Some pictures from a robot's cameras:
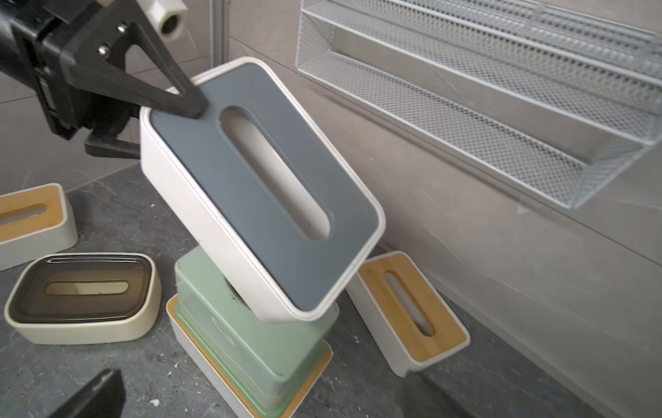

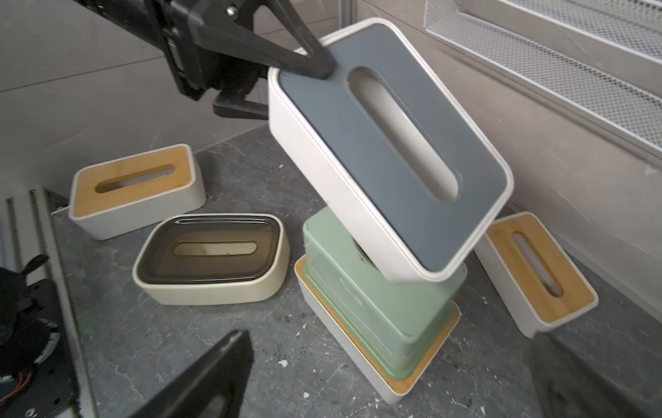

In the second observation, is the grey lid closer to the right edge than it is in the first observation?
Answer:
yes
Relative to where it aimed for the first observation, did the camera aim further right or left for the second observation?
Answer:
left
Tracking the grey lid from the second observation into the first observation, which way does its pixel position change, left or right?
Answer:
left
